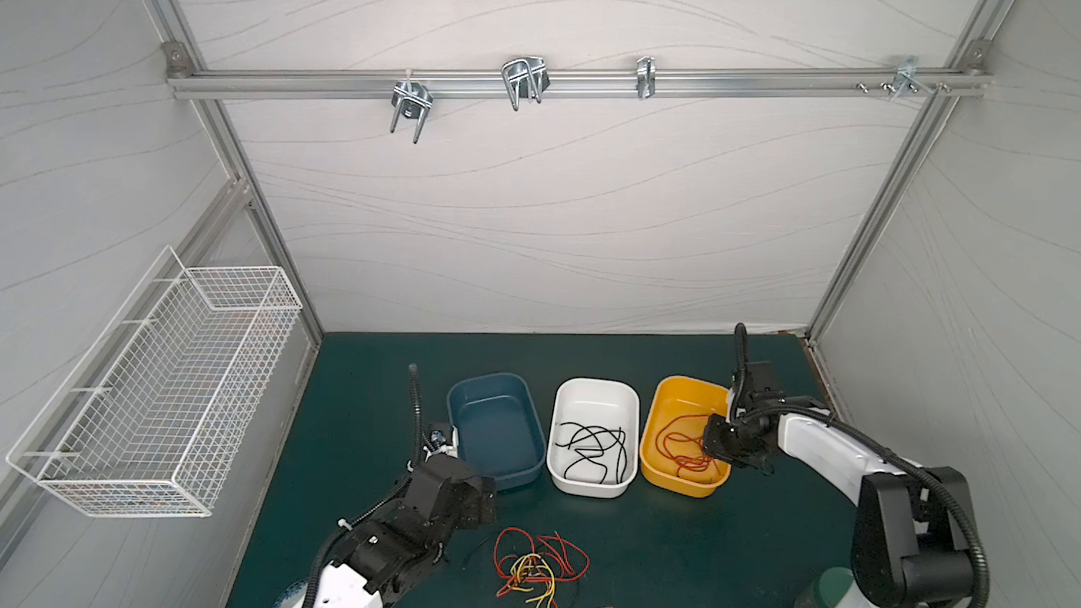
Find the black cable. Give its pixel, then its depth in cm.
(590, 443), 104.2 cm
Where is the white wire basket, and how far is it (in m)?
(160, 411), 0.697 m
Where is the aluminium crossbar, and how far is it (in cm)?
(551, 81), 79.5 cm
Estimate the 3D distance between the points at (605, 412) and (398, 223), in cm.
56.0
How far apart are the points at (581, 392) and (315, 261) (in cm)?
61.9
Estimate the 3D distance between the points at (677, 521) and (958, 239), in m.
0.664
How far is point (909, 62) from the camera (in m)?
0.778
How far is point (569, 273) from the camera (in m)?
1.142
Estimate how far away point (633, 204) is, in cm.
99.8
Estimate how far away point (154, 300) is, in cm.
72.1
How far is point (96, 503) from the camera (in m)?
0.576
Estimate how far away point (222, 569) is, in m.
0.875
